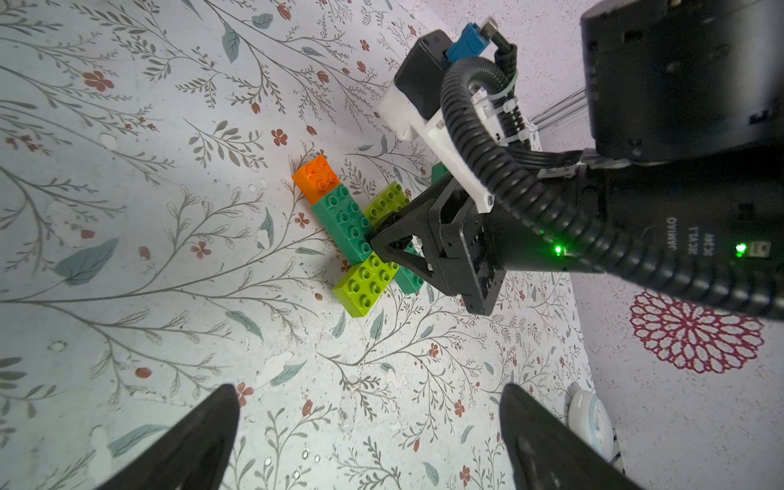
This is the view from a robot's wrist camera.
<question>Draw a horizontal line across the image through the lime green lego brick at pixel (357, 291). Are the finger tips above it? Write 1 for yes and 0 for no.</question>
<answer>0</answer>
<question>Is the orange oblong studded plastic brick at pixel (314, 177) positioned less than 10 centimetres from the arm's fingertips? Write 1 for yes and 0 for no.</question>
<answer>0</answer>
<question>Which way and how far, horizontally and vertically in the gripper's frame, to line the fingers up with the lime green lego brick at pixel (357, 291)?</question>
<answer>left: 1.3 centimetres and down: 4.8 centimetres</answer>
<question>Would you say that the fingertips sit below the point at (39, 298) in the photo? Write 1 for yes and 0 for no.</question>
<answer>1</answer>
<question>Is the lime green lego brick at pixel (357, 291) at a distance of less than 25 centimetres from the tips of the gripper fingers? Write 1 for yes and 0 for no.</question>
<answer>1</answer>
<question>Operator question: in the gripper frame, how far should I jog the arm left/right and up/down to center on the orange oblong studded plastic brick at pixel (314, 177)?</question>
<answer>left: 5.4 centimetres and up: 2.4 centimetres</answer>
